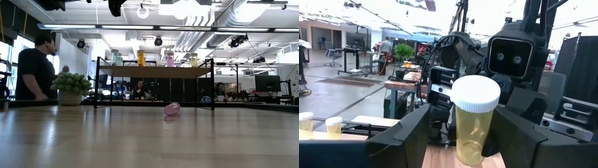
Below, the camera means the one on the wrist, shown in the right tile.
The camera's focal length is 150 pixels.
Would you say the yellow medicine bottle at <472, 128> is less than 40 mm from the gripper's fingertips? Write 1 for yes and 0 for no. 1
